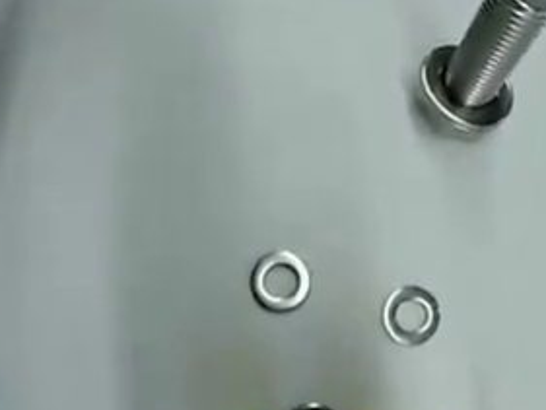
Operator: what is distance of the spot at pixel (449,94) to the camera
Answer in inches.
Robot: Estimated at 5.1 in.
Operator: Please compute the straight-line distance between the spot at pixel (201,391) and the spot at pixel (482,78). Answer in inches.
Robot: roughly 5.3 in
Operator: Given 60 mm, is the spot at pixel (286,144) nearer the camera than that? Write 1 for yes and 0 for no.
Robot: 0
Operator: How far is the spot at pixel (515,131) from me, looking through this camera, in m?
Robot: Maybe 0.142 m.
